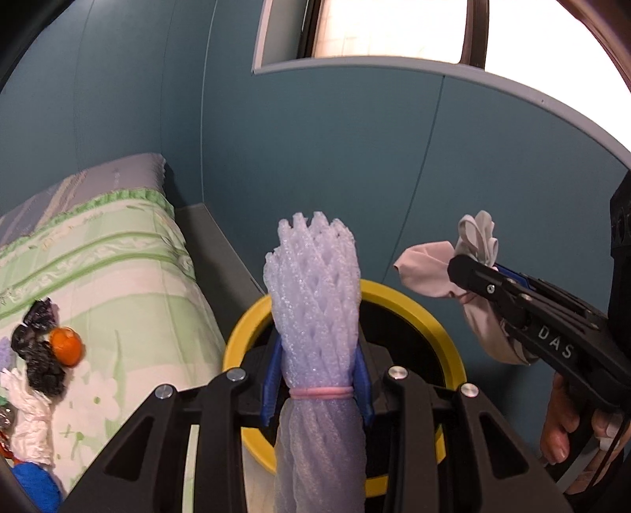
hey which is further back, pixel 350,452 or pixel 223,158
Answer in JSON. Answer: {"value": "pixel 223,158"}
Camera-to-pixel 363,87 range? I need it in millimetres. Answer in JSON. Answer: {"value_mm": 341}
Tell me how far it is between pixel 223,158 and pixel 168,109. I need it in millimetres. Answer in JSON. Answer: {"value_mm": 620}
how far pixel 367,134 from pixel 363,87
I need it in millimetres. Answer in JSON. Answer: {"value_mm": 95}
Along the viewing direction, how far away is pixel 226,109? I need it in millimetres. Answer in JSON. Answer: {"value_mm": 848}
